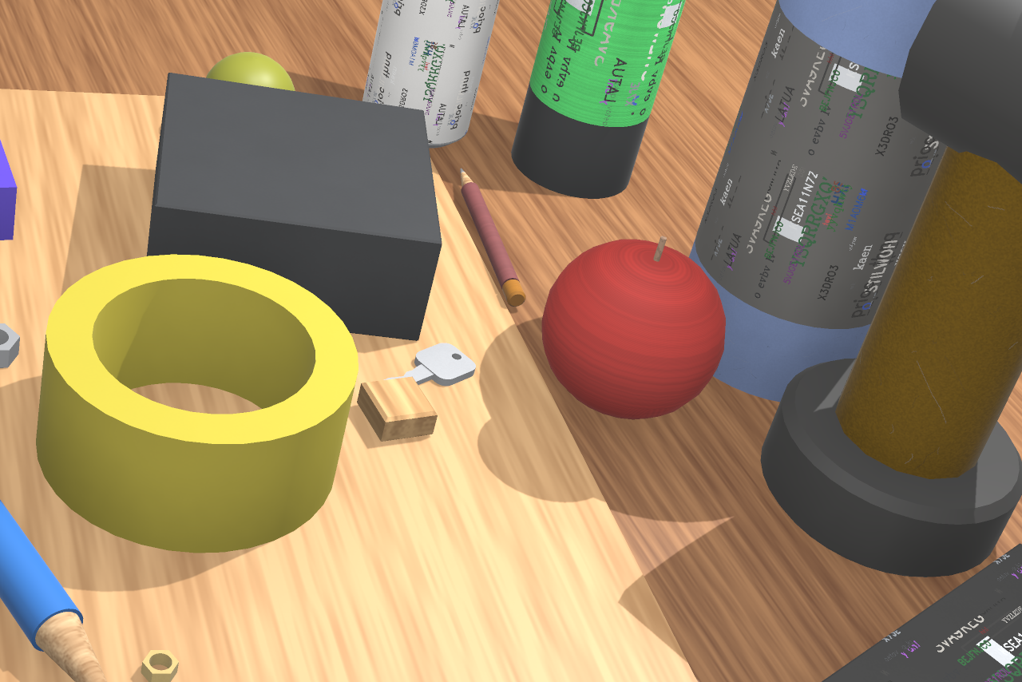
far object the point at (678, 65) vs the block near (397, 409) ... The point at (678, 65).
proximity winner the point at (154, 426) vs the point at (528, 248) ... The point at (154, 426).
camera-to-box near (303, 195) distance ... 0.690 m.
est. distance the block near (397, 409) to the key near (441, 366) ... 0.048 m.
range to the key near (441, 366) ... 0.698 m.
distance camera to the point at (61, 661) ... 0.525 m.
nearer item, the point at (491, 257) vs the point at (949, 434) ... The point at (949, 434).
